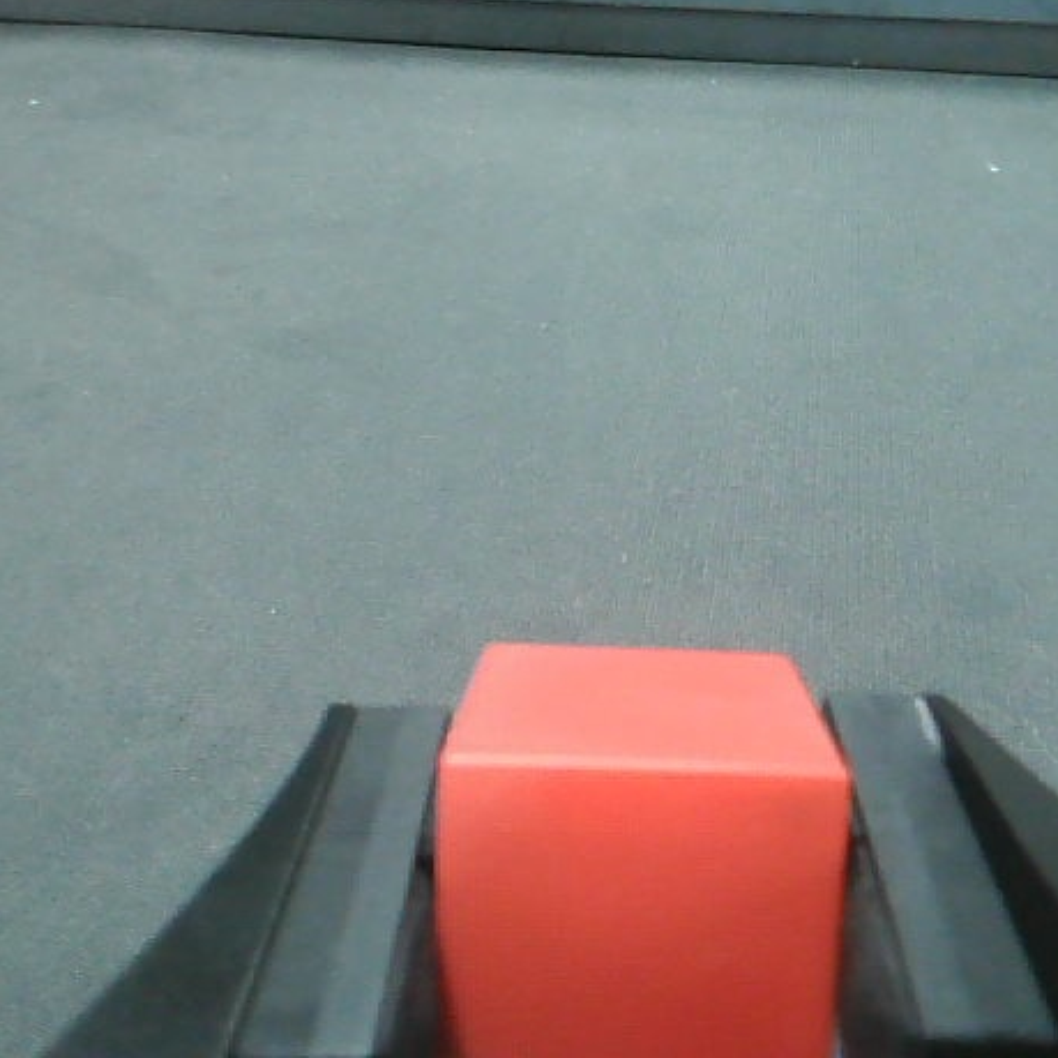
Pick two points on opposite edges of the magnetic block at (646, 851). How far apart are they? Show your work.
True span ≈ 3.4 cm
Edges: (436, 851), (847, 851)
Apparent span = 847 - 436 = 411 px
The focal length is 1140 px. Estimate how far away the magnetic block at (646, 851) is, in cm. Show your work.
Distance = focal length * true span / apparent span = 1140 * 3.4 / 411 = 9.4 cm
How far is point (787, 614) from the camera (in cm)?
44.6
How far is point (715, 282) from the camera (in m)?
0.65
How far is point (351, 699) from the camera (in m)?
0.41
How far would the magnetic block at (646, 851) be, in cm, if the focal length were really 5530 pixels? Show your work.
Distance = focal length * true span / apparent span = 5530 * 3.4 / 411 = 45.7 cm
